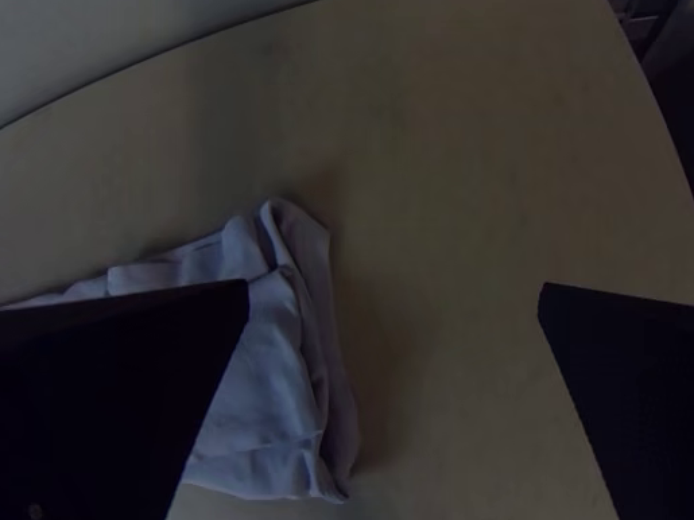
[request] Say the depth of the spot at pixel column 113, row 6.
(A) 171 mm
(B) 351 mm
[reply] (B) 351 mm
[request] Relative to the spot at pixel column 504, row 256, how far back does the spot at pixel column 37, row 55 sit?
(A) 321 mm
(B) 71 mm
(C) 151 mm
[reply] (B) 71 mm
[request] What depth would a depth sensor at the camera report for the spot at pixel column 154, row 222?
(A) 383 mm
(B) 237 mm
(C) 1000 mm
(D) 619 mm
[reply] (A) 383 mm
